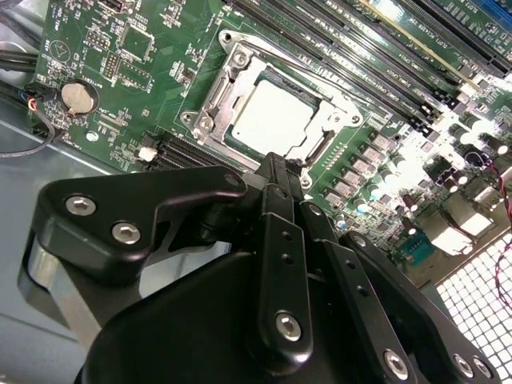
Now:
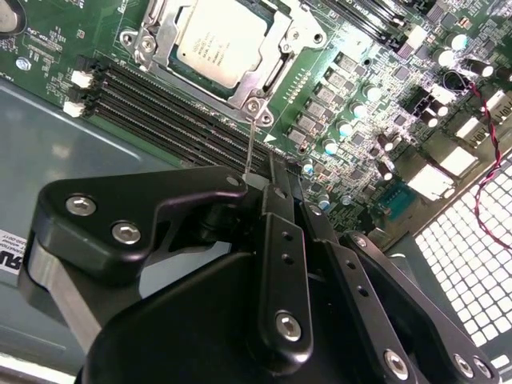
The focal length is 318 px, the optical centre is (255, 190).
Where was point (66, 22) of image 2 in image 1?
[134, 103]
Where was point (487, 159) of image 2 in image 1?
[502, 223]
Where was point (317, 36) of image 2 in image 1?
[354, 117]
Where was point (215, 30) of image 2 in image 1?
[267, 114]
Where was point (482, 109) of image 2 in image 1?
[497, 179]
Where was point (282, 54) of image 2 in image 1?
[324, 133]
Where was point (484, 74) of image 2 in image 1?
[499, 152]
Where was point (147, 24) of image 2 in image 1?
[207, 108]
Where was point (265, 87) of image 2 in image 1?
[307, 158]
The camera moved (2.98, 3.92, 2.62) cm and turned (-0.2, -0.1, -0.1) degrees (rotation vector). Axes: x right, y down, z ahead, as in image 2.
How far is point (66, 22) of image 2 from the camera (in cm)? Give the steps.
Match in image 1: (134, 103)
Lens distortion: small
Without the rotation = (134, 103) rotated by (0.2, 0.1, 0.1) degrees = (135, 102)
Shift in y = 102 - 22 = 80 px
Pixels from centre = 102 - 190 = -88 px
Depth = (focal length * move down - pixels from centre * move ahead) / shift = (318 * 3.92 - (-88) * 2.62) / 80 = (1246.56 - (-230.56)) / 80 = 1477.12 / 80 = 18.5 cm
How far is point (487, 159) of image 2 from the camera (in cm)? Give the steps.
Match in image 1: (502, 223)
Lens distortion: small
Without the rotation = (502, 223) rotated by (0.2, 0.1, 0.1) degrees = (503, 222)
Shift in y = 222 - 159 = 63 px
Pixels from centre = 222 - 190 = 32 px
Depth = (focal length * move down - pixels from centre * move ahead) / shift = (318 * 3.92 - 32 * 2.62) / 63 = (1246.56 - 83.84) / 63 = 1162.72 / 63 = 18.5 cm
